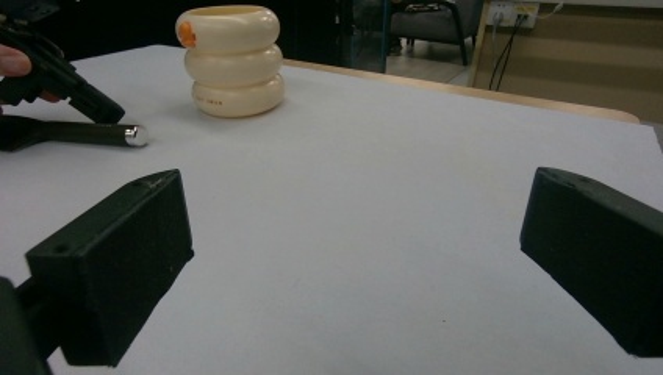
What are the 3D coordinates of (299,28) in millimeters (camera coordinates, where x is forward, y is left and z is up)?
(1400, 130, 655)

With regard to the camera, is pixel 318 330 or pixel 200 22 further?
pixel 200 22

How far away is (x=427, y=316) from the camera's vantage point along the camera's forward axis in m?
0.158

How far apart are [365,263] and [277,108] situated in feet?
0.827

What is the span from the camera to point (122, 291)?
64 mm

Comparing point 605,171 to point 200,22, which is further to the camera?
point 200,22

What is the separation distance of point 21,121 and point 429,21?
127.87 inches

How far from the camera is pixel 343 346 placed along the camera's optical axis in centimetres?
14.7

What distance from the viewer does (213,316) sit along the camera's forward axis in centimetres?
16.1

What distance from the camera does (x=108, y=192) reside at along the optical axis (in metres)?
0.250

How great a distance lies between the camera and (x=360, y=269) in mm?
183

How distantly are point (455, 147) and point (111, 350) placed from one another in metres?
0.287

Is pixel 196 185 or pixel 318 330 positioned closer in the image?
pixel 318 330

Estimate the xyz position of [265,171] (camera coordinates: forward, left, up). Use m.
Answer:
(0.272, 0.052, 0.013)

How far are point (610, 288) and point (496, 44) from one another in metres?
1.549

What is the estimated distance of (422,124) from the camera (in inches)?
13.48

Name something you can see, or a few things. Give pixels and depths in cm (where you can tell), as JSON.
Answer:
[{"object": "office chair", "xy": [426, 21], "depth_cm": 299.8}, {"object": "wall socket", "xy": [513, 11]}]

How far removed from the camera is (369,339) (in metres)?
0.149
